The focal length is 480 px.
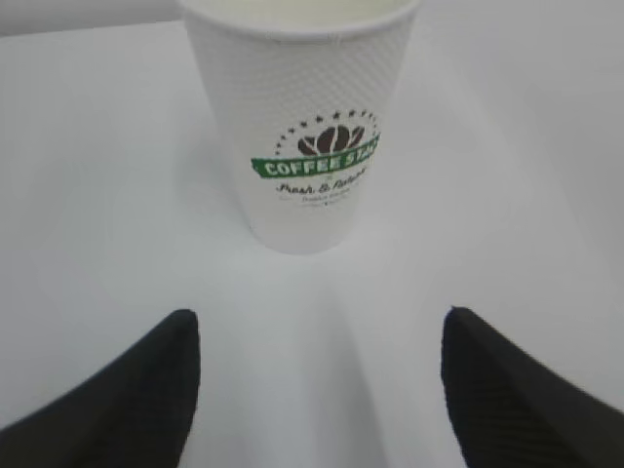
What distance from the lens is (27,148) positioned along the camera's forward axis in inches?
11.01

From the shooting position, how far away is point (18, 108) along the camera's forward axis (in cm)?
30.5

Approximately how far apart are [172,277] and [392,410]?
4.41 inches

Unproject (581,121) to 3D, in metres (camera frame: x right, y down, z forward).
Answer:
(0.167, -0.060, 0.299)

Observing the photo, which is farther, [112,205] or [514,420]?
[112,205]

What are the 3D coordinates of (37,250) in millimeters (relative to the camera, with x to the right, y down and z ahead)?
(-131, 15, 231)

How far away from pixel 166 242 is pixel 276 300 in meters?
0.065

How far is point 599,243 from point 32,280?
266 millimetres

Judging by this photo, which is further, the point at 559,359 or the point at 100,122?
the point at 100,122

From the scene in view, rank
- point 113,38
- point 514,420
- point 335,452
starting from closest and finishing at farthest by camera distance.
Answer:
1. point 514,420
2. point 335,452
3. point 113,38

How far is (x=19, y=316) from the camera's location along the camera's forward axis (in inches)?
8.10

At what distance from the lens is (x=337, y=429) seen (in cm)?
17.5

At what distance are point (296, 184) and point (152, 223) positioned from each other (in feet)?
0.307

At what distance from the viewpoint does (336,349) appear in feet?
0.647

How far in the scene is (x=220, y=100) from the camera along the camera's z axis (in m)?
0.169

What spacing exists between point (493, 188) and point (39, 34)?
0.347m

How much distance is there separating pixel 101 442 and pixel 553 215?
236 mm

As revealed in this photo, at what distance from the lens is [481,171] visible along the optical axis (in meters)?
0.270

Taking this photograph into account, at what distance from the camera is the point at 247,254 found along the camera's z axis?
0.756ft

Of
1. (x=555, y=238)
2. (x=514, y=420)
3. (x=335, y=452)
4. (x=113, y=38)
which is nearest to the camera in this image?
(x=514, y=420)

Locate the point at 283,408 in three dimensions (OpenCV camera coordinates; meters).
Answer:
(-0.011, 0.071, 0.180)

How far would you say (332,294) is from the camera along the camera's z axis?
216mm

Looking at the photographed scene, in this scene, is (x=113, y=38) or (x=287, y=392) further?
(x=113, y=38)
